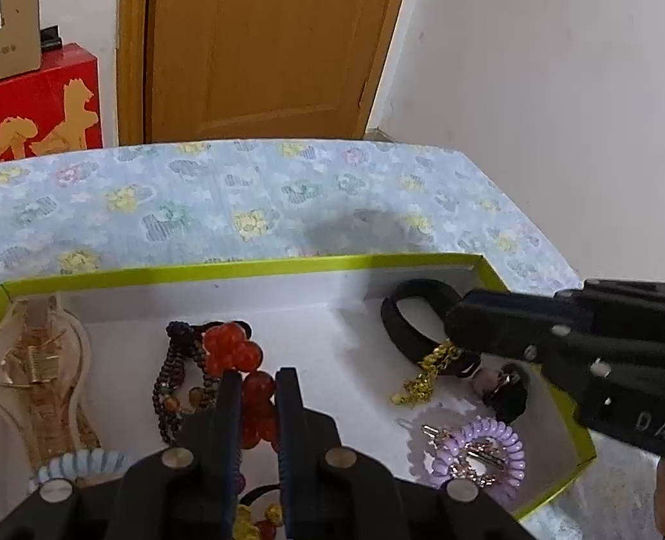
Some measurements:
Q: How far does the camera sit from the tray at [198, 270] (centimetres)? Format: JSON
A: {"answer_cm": 17.9}
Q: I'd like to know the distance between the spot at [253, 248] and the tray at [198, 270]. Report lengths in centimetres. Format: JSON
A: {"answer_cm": 6.8}
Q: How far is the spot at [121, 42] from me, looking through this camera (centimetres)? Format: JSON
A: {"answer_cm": 64.4}
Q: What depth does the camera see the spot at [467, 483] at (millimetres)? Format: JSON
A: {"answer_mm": 72}
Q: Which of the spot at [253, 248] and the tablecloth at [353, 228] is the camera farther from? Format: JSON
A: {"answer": "tablecloth at [353, 228]"}
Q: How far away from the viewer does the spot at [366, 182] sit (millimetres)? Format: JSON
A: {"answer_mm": 341}
